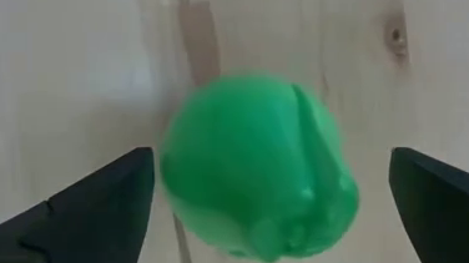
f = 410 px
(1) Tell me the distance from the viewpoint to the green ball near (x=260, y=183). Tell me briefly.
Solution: About 9.4 cm from the camera.
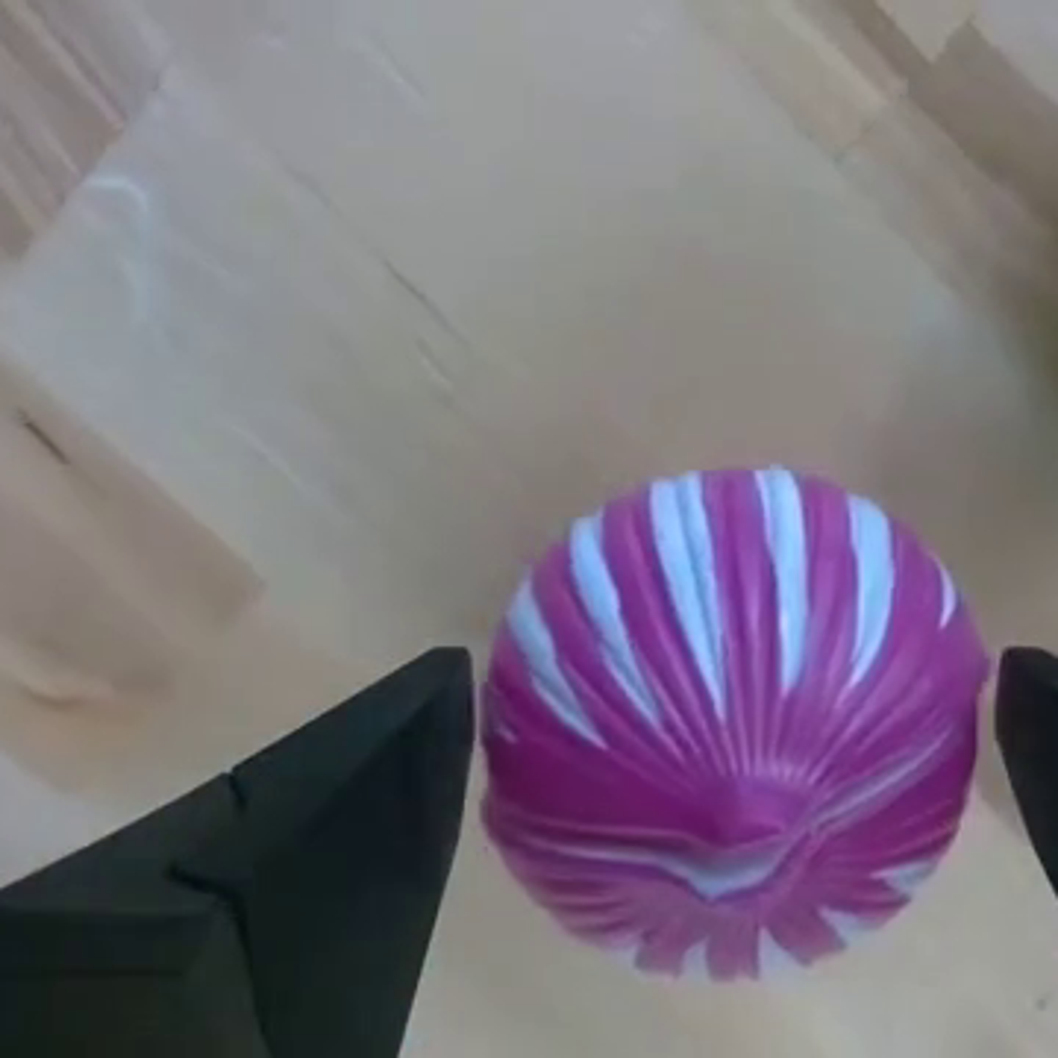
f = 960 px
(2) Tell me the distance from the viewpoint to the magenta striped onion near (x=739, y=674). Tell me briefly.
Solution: About 8.9 cm from the camera.
